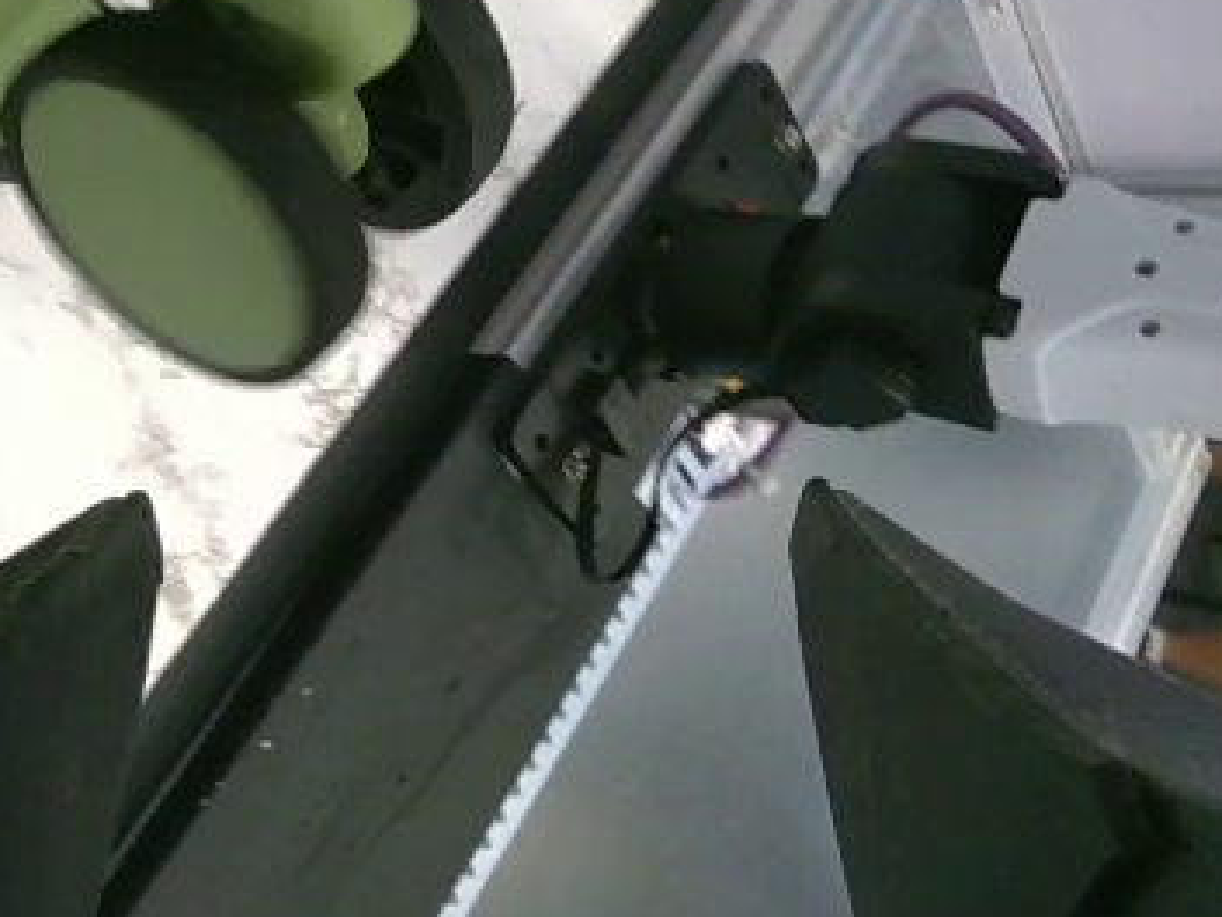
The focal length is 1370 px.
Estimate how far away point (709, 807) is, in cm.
58.5
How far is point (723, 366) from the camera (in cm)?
49.4
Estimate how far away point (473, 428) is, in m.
0.466
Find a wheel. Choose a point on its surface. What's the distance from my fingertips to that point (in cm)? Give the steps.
Where the fingertips would meet: pixel (470, 513), depth ≈ 14.9 cm
Wheel: pixel (175, 171), depth ≈ 16.6 cm
Ahead = object depth − fingertip depth = 16.6 − 14.9 = 1.7 cm
Right of the fingertips ≈ -3.6 cm
Down from the fingertips ≈ -4.0 cm
Straight-line distance = √(ahead² + right² + down²) = √(1.7² + (-3.6)² + (-4.0)²) = 5.6 cm
